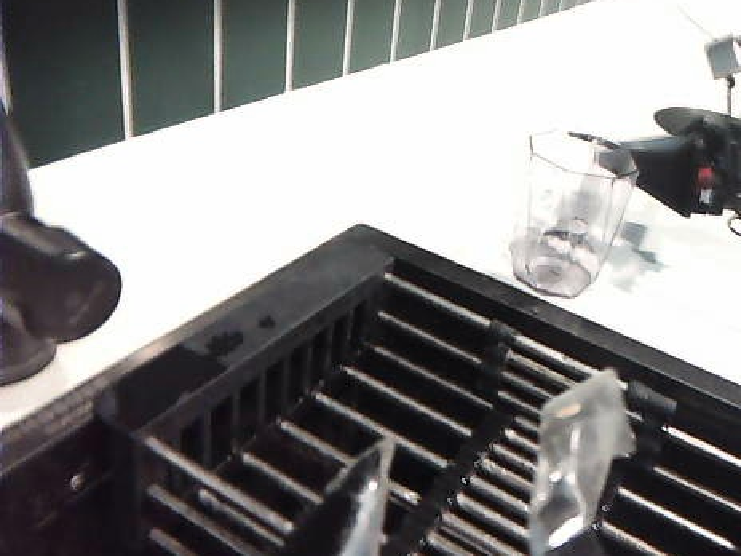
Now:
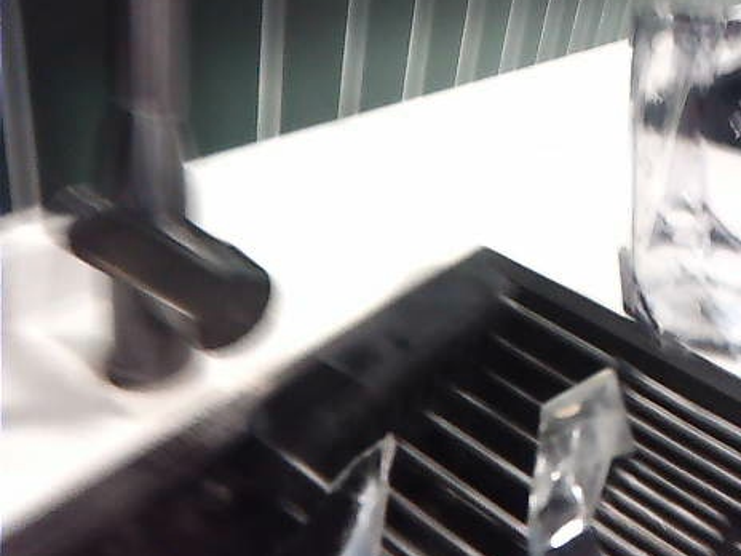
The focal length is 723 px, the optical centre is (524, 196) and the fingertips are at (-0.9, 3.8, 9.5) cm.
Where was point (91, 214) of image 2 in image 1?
out of view
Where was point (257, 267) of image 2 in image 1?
[99, 255]
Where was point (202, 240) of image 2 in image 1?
[37, 232]
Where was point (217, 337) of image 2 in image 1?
[57, 326]
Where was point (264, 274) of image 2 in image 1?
[107, 261]
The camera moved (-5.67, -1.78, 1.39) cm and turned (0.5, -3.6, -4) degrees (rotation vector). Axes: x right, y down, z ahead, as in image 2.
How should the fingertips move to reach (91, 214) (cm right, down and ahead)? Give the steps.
In image 1: out of view, so can't triangulate
Depth by eye ≈ 24.2 cm
Right of the camera = (x − centre x) × depth / focal length = (91 − 524) × 24.2 / 723 = -14.5 cm
Down from the camera = (y − centre y) × depth / focal length = (214 − 196) × 24.2 / 723 = 0.6 cm
From the fingertips = (right, down, depth) − fingertips = (-14.5, 0.6, 24.2) − (-0.9, 3.8, 9.5) = (-13.6, -3.2, 14.7) cm
Is that point where the fingertips would close? no
